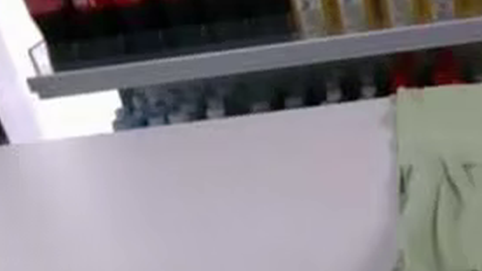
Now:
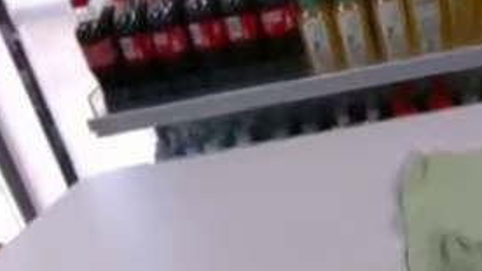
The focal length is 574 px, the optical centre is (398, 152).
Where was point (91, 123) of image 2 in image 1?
[32, 82]
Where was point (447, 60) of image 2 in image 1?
[462, 29]
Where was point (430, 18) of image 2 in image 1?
out of view
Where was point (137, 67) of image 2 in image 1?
[88, 17]
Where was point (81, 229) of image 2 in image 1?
out of view
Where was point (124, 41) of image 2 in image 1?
out of view
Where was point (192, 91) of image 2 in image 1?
[155, 50]
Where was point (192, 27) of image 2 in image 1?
out of view
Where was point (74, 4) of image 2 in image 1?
out of view
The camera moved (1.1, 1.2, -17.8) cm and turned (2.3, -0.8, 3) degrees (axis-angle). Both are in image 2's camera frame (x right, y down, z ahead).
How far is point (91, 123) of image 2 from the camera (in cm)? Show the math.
Match in image 1: (32, 82)
Lens distortion: small
Corrected for the turn = (32, 82) rotated by (-2.3, 0.8, -3) degrees = (42, 125)
Parallax in x = 42 - 91 = -49 px
Pixels from centre = 42 - 398 = -356 px
Depth = (focal length * move right - pixels from centre * move ahead) / parallax = (574 * 1.1 - (-356) * (-17.8)) / (-49) = (631.4 - 6336.8) / (-49) = -5705.4 / (-49) = 116.4 cm
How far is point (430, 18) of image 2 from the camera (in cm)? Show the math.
Match in image 1: out of view, so can't triangulate
Depth by eye ~ 110.5 cm
